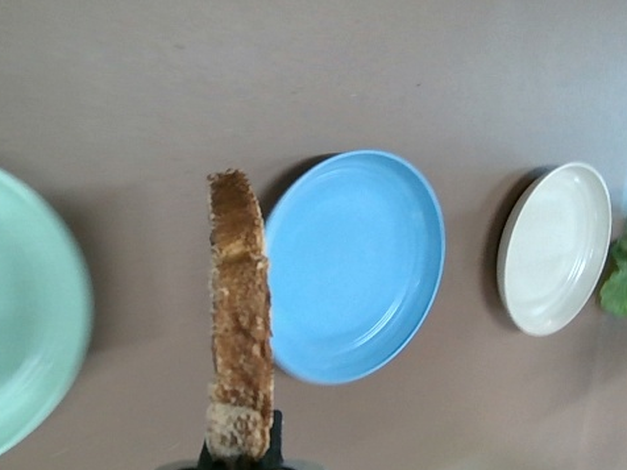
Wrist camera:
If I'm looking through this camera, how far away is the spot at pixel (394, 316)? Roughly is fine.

49 centimeters.

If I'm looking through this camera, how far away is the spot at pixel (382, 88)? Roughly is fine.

44 centimeters.

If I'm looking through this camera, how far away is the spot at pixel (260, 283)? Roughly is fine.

14 centimeters.

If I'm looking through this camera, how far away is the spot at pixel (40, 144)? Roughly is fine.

30 centimeters.

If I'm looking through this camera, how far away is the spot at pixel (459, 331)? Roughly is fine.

57 centimeters.

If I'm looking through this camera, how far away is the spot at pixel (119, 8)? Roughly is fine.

31 centimeters.

